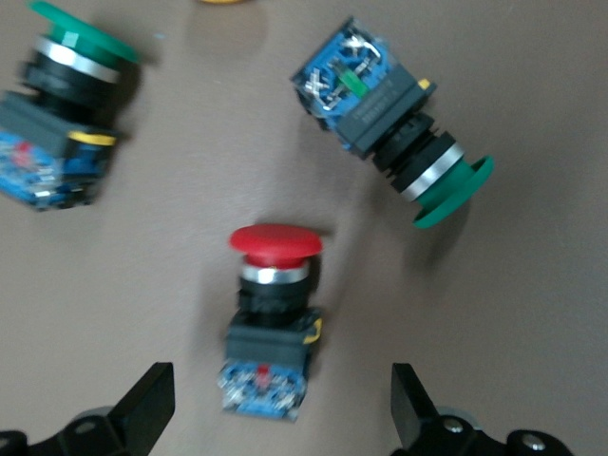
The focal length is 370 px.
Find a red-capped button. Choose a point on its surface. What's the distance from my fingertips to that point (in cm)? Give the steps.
Where the fingertips would meet: pixel (283, 371), depth: about 16.4 cm
Red-capped button: pixel (271, 246), depth: about 14.3 cm
Ahead = object depth - fingertip depth = 14.3 - 16.4 = -2.1 cm
Right of the fingertips: about -0.4 cm
Down from the fingertips: about -5.7 cm
Distance = sqrt(ahead^2 + right^2 + down^2) = sqrt((-2.1)^2 + (-0.4)^2 + (-5.7)^2) = 6.1 cm
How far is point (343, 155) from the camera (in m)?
0.167
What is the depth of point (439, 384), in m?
0.175
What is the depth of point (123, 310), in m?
0.185
